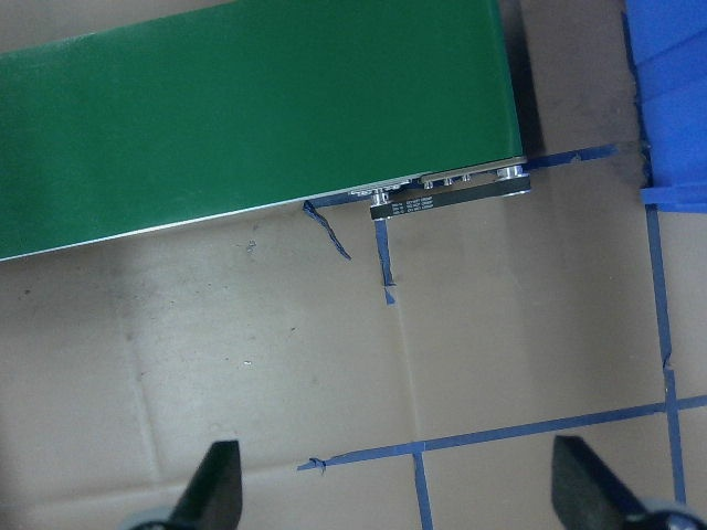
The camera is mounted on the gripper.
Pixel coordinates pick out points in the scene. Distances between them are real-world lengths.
Straight-line distance, the spot at [409, 360] to the spot at [456, 498]: 6 inches.
The distance from the camera to the spot at [456, 498] is 19 inches.
For the spot at [190, 338] versus the spot at [473, 40], the deeper object is the spot at [190, 338].
Between the spot at [106, 122] and the spot at [409, 360], the one more in the foreground is the spot at [106, 122].
The spot at [649, 31] lies at roughly 16 inches from the camera.
The spot at [581, 138] lies at roughly 18 inches from the camera.
